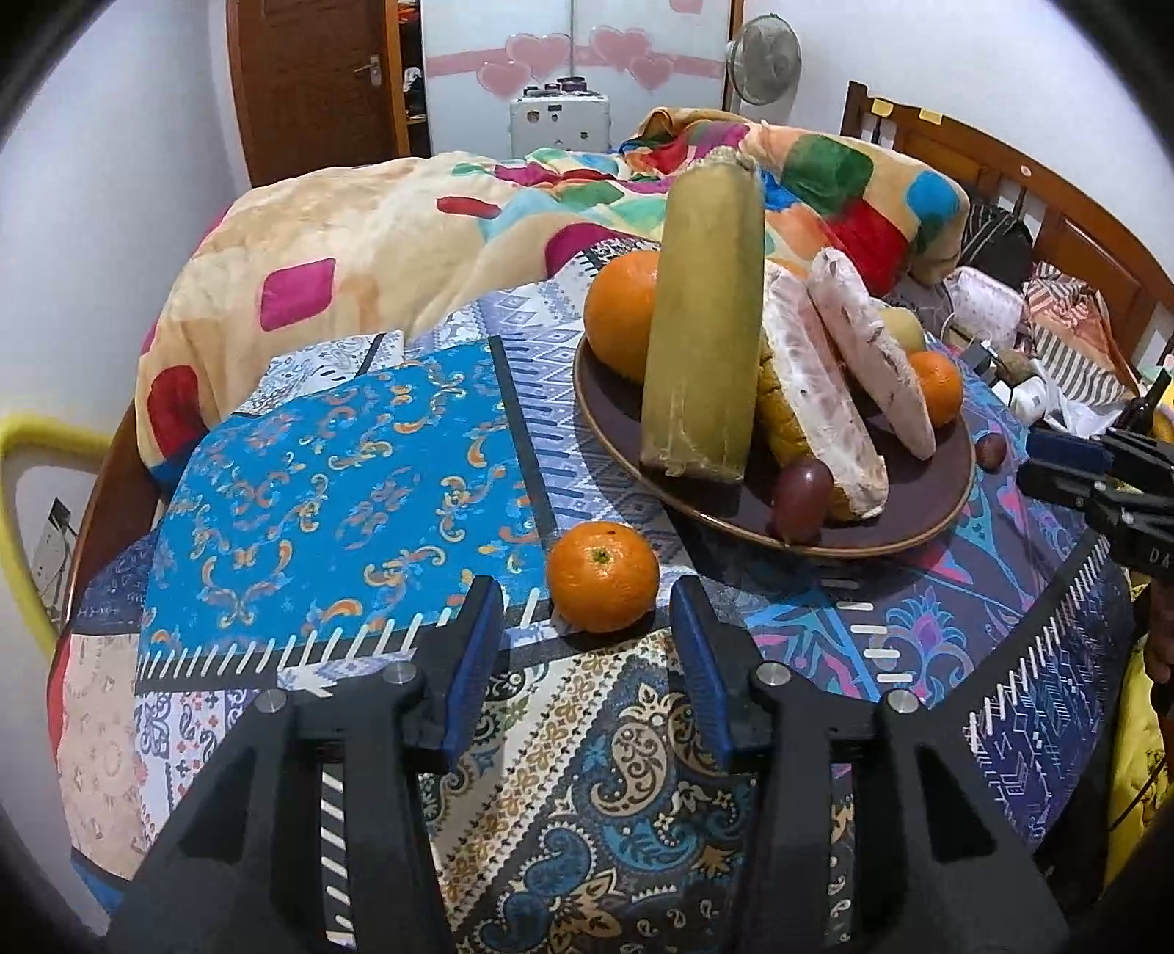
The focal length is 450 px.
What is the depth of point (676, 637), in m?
0.111
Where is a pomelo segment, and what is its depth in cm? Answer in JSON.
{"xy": [822, 397], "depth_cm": 13.7}
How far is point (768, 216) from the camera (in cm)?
50.9
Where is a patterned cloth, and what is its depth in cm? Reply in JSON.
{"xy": [331, 485], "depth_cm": 17.5}
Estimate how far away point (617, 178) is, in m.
0.798
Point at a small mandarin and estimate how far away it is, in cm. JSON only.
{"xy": [604, 577], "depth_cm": 12.1}
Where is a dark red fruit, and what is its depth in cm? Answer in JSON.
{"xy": [802, 490], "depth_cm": 12.4}
